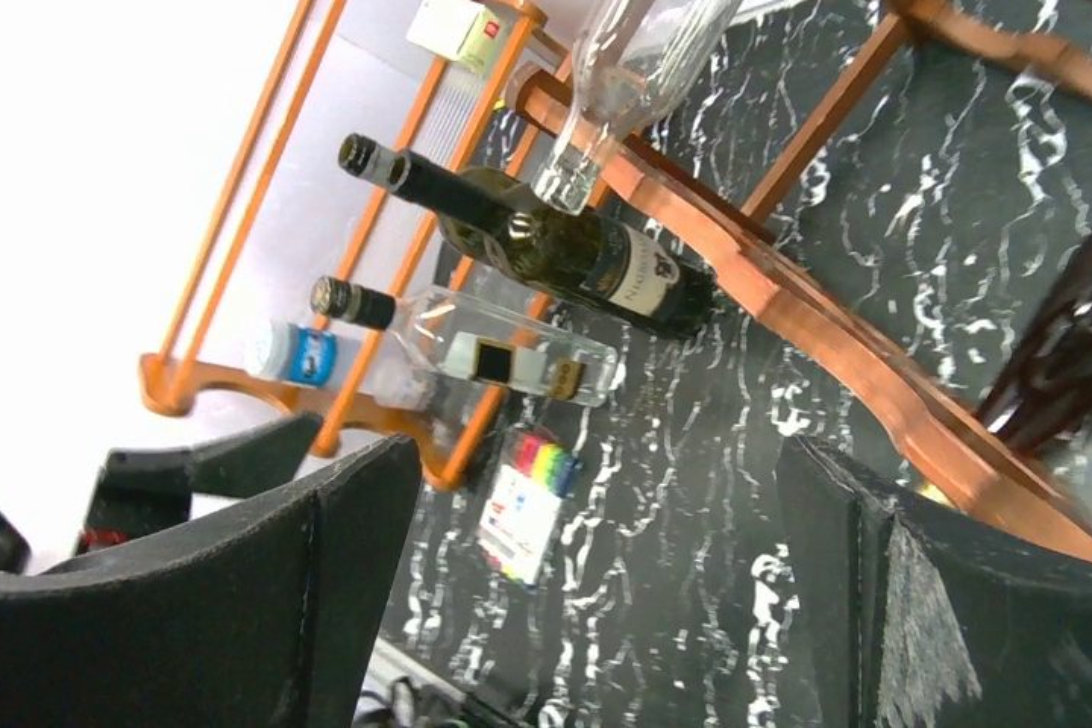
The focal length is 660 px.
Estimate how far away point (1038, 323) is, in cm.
35.9
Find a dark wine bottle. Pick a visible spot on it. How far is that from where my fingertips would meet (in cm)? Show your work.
Where the fingertips would meet: at (598, 448), depth ~ 14.9 cm
Dark wine bottle: at (581, 258), depth ~ 46.9 cm
Forward = object depth - fingertip depth = 46.9 - 14.9 = 32.0 cm
Right of the fingertips ~ -2.9 cm
Down from the fingertips ~ -9.8 cm
Distance = sqrt(forward**2 + right**2 + down**2) = sqrt(32.0**2 + (-2.9)**2 + (-9.8)**2) = 33.6 cm
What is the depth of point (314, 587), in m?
0.099
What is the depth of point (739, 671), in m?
0.497
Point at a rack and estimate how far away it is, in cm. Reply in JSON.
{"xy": [179, 378], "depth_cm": 63.6}
